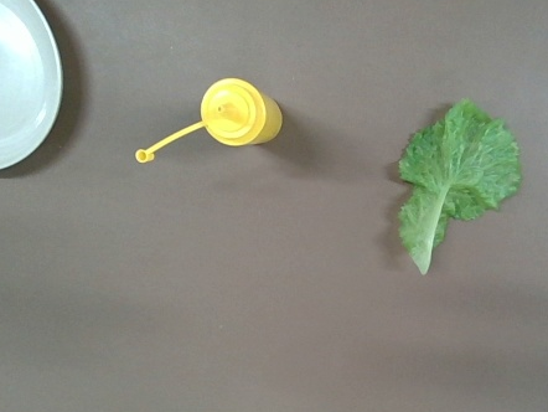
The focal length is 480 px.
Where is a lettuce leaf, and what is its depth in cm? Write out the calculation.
Location: (455, 174)
Opposite edges: (399, 222), (505, 127)
Size in the image = sqrt((505 - 399)**2 + (222 - 127)**2) = 142 px
Real size ~ 14.4 cm
Distance = focal length * real size / size in the image = 480 * 14.4 / 142 = 48.7 cm
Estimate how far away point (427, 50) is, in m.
0.472
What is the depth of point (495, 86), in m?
0.482
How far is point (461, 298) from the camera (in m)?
0.540
